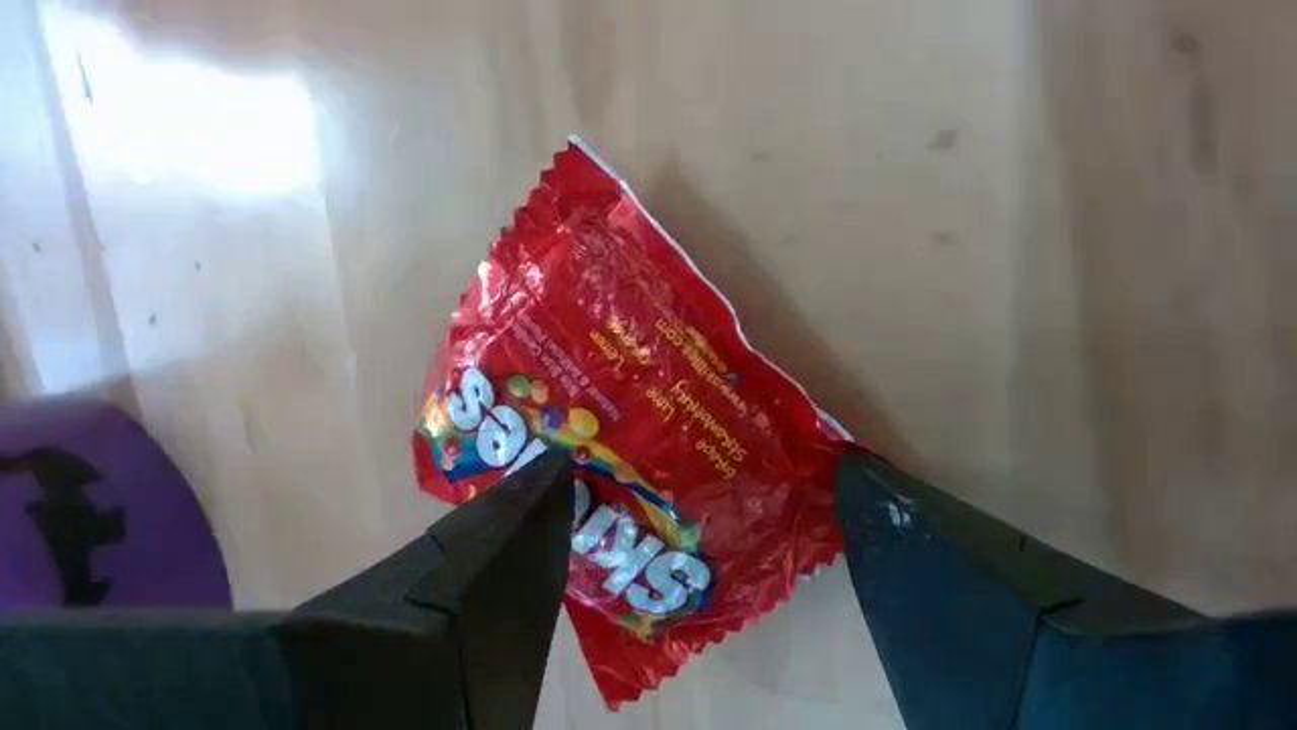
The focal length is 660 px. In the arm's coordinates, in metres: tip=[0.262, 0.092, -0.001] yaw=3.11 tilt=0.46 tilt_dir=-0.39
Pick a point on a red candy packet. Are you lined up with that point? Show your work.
Red candy packet: pixel (600, 363)
Spot straight below the gripper: (713, 485)
Offset right in the picture ≈ -0.017 m
Offset up in the picture ≈ 0.020 m
Picture right, in the arm's axes = (cos(yaw), sin(yaw)) = (cos(3.11), sin(3.11)) = (-1.000, 0.032)
Picture up, in the arm's axes = (-sin(yaw), cos(yaw)) = (-0.032, -1.000)
Move = offset right · picture right + offset up · picture up = -0.017 · (-1.000, 0.032) + 0.020 · (-0.032, -1.000) = (0.016, -0.021) m
New position = tip + move = (0.262, 0.092) + (0.016, -0.021) = (0.278, 0.071) m
Distance to move = √(0.016² + (-0.021)²) = 0.026 m
Lined up (within 0.02 m)? 0.026 ≥ 0.02, so no
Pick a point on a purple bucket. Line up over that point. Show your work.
Purple bucket: pixel (106, 530)
Spot straight below the gripper: (713, 485)
Offset right in the picture ≈ -0.155 m
Offset up in the picture ≈ -0.031 m
Picture right, in the arm's axes = (cos(yaw), sin(yaw)) = (cos(3.11), sin(3.11)) = (-1.000, 0.032)
Picture up, in the arm's axes = (-sin(yaw), cos(yaw)) = (-0.032, -1.000)
Move = offset right · picture right + offset up · picture up = -0.155 · (-1.000, 0.032) + (-0.031) · (-0.032, -1.000) = (0.156, 0.026) m
New position = tip + move = (0.262, 0.092) + (0.156, 0.026) = (0.418, 0.118) m
Distance to move = √(0.156² + 0.026²) = 0.158 m
Lined up before moving (within 0.02 m)? 0.158 ≥ 0.02, so no
